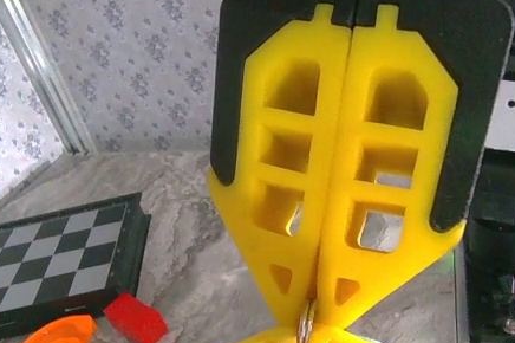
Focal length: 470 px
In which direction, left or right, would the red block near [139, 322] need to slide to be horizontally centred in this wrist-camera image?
right
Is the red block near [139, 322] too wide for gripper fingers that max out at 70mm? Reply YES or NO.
NO
